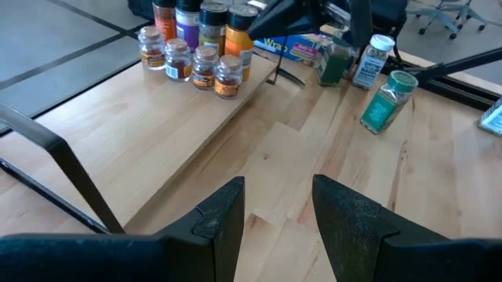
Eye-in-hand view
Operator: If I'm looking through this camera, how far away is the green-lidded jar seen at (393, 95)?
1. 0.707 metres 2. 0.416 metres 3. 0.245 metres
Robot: 2
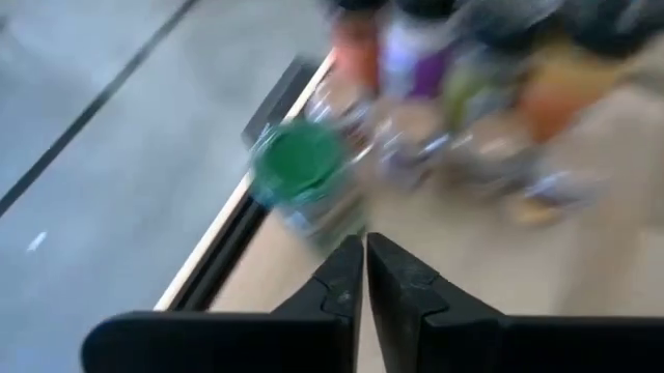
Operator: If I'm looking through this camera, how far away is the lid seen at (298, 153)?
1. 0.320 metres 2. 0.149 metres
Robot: 2
